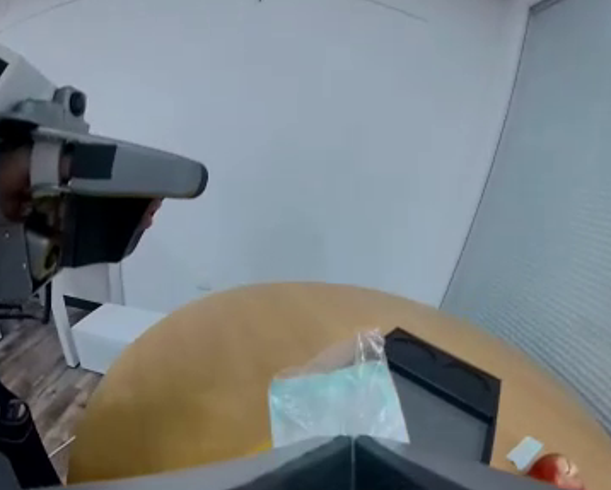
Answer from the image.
Query: camera distance: the point at (x=579, y=287) less than the point at (x=335, y=149)? True or false?
Result: true
Query: How far does the point at (x=115, y=318) sit from the point at (x=313, y=115) in m?
Result: roughly 1.54 metres
Query: Distance from the point at (x=335, y=149) to the point at (x=579, y=287) in m?
Result: roughly 1.27 metres
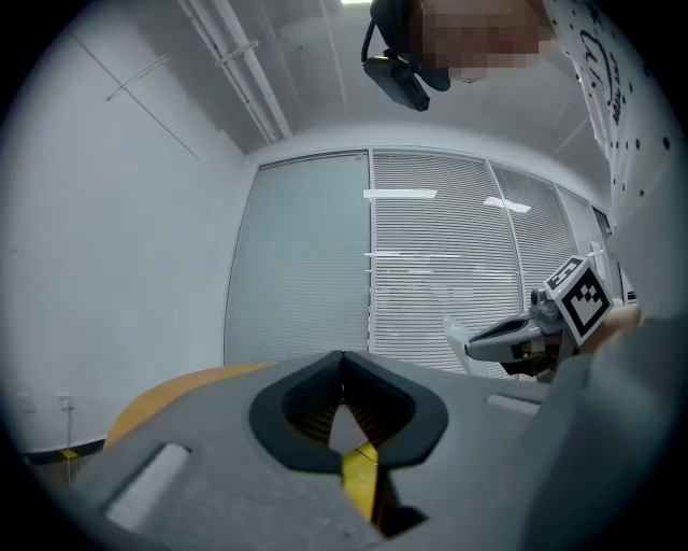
Query: How far does the point at (x=272, y=281) sit from the point at (x=472, y=276) in m?
Result: roughly 1.40 metres
Query: Distance from the point at (x=445, y=230) to the point at (x=211, y=321) in m?
Result: roughly 1.89 metres
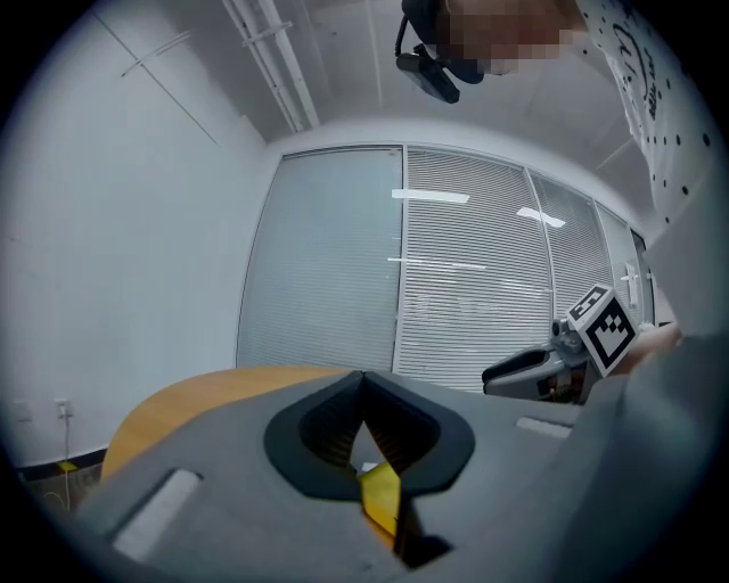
Query: How far does the point at (x=483, y=156) sit from the point at (x=243, y=253) in m?
Result: roughly 2.21 metres
Query: Distance from the point at (x=239, y=230) to the point at (x=346, y=172) in m?
Result: roughly 1.00 metres
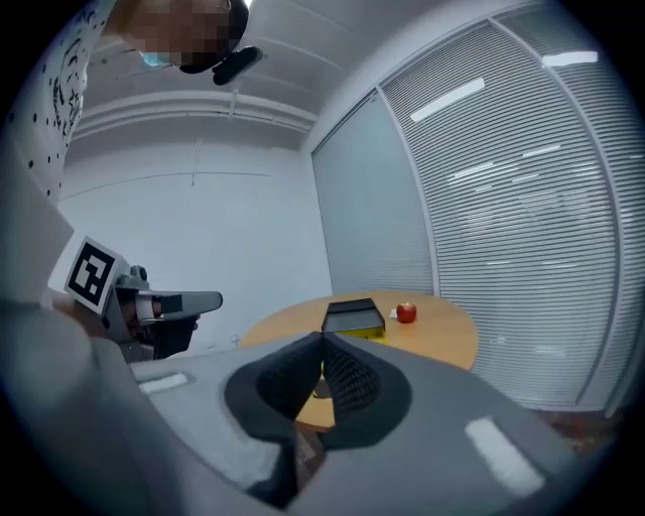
Query: How far does the point at (x=380, y=309) sit from the point at (x=297, y=152) in m?
Result: roughly 2.38 metres
Query: Distance from the point at (x=280, y=312) to the point at (x=239, y=143) in m?
Result: roughly 2.15 metres
